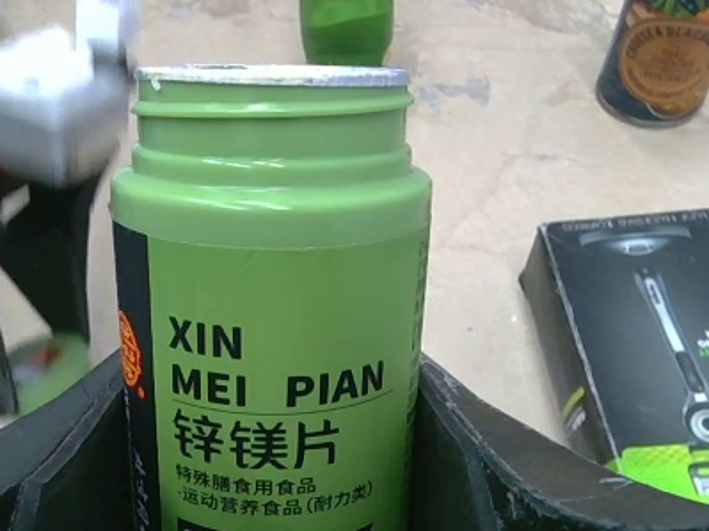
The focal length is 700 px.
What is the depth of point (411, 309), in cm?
10.1
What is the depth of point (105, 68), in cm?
24.3
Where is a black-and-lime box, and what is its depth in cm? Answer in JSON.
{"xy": [681, 393], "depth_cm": 32.7}
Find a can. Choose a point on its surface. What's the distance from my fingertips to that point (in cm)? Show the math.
Where the fingertips would meet: pixel (272, 359), depth ≈ 14.9 cm
Can: pixel (270, 201), depth ≈ 8.6 cm
Ahead = object depth − fingertip depth = 8.6 − 14.9 = -6.3 cm
Right of the fingertips ≈ 0.0 cm
Down from the fingertips ≈ -2.7 cm
Total distance = √(ahead² + right² + down²) = √((-6.3)² + 0.0² + (-2.7)²) = 6.9 cm
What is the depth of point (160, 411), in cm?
10.0
